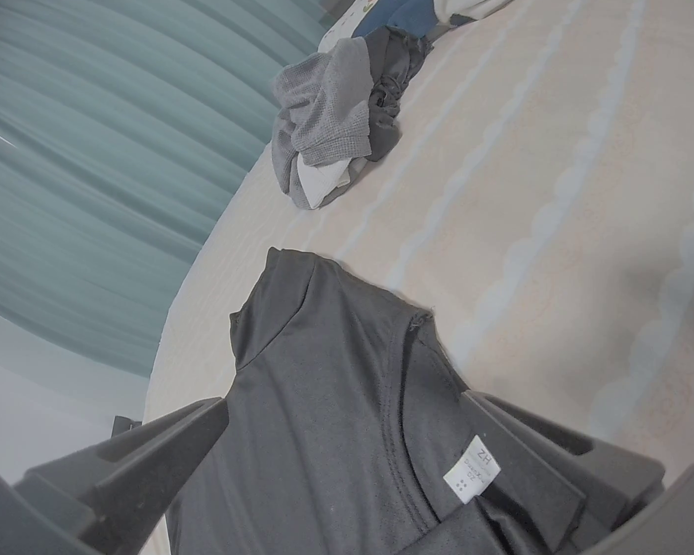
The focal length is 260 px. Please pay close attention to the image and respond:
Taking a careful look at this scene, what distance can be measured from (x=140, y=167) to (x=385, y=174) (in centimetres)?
155.1

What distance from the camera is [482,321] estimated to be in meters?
0.131

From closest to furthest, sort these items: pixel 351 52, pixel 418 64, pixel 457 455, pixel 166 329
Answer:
pixel 457 455 < pixel 351 52 < pixel 418 64 < pixel 166 329

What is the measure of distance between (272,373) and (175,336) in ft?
3.047

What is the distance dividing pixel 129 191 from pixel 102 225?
0.316 metres

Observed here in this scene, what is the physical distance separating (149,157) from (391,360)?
5.343ft

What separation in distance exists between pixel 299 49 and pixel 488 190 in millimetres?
1484

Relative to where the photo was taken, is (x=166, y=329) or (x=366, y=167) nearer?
(x=366, y=167)

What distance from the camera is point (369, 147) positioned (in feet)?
0.849

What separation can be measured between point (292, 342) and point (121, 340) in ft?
7.850

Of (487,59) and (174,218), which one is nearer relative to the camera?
(487,59)

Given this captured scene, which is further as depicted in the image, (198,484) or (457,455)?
(198,484)

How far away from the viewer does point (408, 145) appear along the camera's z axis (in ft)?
0.825

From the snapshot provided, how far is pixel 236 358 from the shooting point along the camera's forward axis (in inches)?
12.28

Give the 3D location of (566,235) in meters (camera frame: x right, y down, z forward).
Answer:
(0.117, -0.022, 0.111)

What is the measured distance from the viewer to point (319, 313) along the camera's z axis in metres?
0.236

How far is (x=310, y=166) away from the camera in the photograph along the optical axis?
303mm

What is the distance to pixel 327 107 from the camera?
24.4 cm

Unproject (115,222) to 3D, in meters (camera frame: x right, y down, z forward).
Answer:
(-1.428, -0.334, 1.209)

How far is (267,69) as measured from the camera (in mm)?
1063

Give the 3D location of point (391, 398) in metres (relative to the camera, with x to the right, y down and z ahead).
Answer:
(0.028, 0.074, 0.149)

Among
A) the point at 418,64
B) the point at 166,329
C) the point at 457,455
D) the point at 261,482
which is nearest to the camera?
the point at 457,455

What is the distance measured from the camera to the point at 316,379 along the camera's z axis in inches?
7.97
